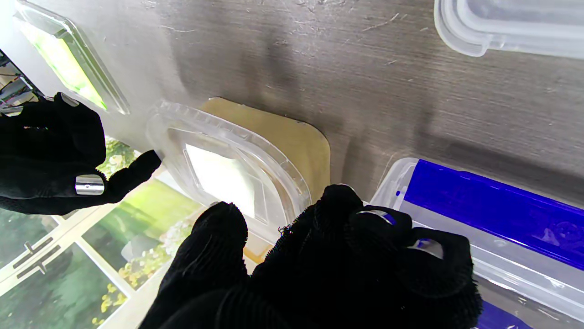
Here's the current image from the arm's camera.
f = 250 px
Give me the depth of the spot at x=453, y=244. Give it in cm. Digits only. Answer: 9.2
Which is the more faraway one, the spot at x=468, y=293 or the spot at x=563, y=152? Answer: spot at x=563, y=152
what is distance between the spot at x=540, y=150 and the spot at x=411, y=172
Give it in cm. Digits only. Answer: 6.2
